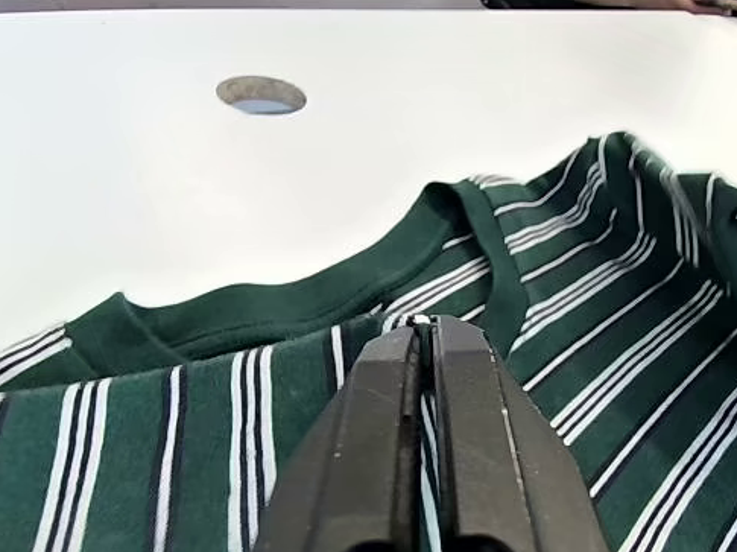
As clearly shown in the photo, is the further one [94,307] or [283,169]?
[283,169]

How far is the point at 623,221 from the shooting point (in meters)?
0.22

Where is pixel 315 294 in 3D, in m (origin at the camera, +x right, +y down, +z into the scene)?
(-0.021, 0.008, 0.187)

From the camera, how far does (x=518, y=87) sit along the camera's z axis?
39.7cm

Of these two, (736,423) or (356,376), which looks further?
(736,423)

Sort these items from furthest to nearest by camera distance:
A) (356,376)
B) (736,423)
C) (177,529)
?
(736,423), (177,529), (356,376)

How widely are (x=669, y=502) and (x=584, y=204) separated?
15.1 centimetres

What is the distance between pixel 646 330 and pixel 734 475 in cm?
6.3

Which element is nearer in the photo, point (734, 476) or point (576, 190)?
point (734, 476)

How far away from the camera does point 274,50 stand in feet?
1.25

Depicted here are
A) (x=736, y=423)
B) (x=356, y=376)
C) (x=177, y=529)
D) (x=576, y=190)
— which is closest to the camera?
(x=356, y=376)

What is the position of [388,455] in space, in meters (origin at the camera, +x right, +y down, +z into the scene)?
(0.003, 0.024, 0.059)

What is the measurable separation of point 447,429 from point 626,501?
0.363ft

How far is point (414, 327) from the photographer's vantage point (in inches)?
3.77

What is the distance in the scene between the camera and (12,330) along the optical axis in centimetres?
17.1

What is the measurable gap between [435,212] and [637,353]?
0.11m

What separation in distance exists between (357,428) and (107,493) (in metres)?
0.09

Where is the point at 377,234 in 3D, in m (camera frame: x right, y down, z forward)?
(0.005, -0.020, 0.235)

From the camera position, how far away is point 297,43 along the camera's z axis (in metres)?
0.40

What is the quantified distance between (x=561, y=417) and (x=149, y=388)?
0.429 ft

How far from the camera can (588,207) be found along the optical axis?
0.776 ft

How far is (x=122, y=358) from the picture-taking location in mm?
143

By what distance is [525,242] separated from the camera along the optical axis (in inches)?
8.83
